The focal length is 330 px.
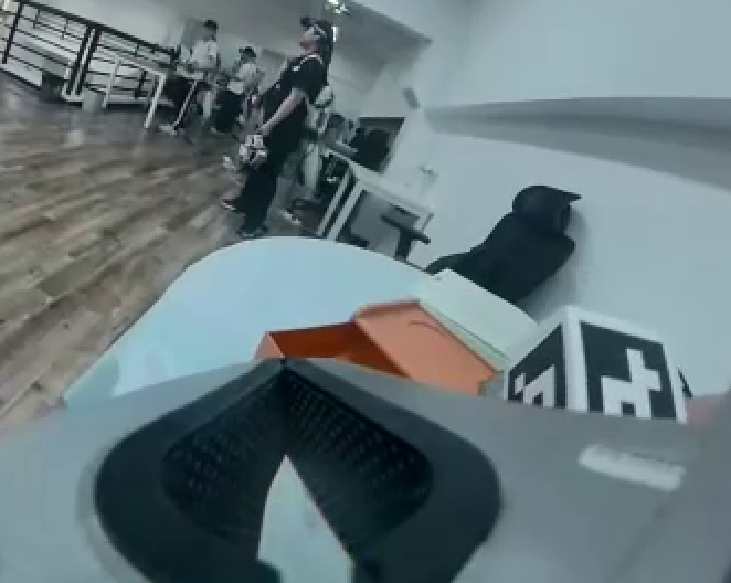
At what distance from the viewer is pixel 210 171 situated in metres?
2.896

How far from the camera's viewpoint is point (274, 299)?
0.450 metres

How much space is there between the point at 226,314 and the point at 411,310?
248mm

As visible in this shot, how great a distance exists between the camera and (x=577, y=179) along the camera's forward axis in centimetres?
126.3

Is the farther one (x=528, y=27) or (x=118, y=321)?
(x=528, y=27)

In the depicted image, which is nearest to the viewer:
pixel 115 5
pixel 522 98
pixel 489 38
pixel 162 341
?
pixel 162 341

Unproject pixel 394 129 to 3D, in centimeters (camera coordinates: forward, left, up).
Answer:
(358.8, -40.1, 182.5)

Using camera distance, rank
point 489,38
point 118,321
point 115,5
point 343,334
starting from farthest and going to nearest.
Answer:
point 115,5, point 489,38, point 118,321, point 343,334

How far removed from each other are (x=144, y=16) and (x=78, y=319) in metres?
4.742

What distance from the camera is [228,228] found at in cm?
215.6

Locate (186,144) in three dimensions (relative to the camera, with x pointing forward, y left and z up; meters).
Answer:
(3.163, 2.016, 1.646)

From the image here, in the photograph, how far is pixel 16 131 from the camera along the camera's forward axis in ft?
4.461

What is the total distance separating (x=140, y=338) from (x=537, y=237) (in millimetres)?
1310

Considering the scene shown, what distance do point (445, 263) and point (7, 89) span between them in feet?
13.787

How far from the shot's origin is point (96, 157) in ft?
5.858

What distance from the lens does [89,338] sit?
92.1 cm

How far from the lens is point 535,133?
157.9cm

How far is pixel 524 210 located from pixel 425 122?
83.32 inches

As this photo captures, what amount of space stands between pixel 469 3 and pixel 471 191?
218.5 centimetres

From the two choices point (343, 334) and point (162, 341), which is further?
point (343, 334)

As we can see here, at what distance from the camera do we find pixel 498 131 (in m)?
1.918

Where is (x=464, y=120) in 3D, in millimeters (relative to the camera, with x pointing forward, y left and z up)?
(2397, -827, 1265)

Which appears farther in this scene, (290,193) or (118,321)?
(290,193)
